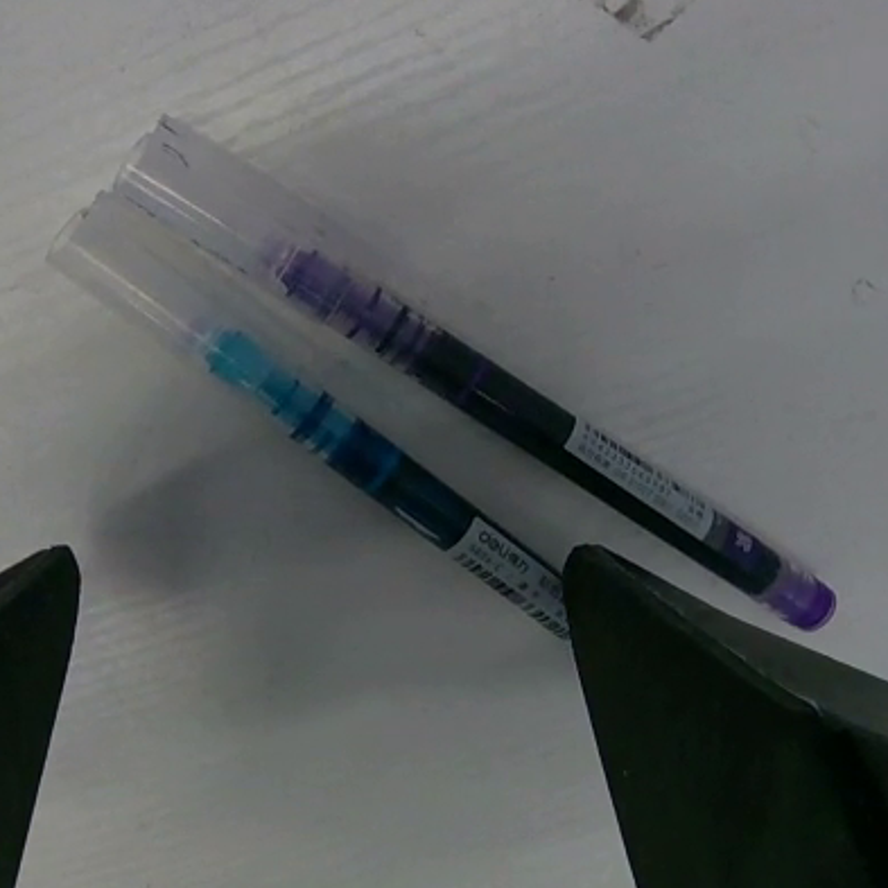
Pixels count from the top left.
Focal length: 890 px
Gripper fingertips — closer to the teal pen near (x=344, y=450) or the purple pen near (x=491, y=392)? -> The teal pen
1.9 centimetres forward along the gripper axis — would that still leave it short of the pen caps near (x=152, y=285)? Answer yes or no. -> Yes
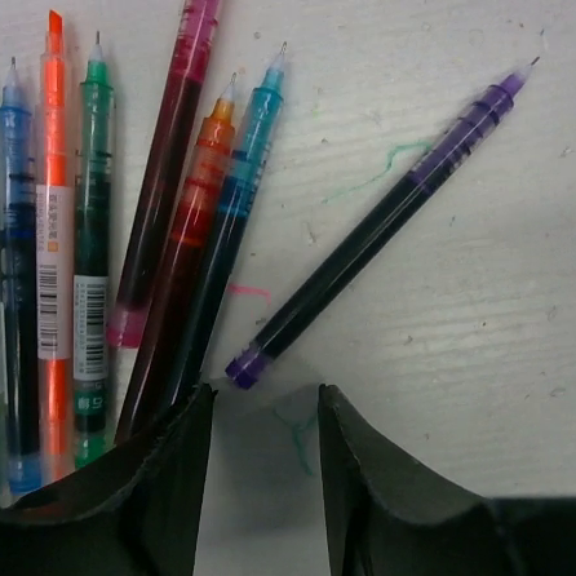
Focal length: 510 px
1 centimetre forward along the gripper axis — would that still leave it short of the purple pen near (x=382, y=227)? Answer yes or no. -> Yes
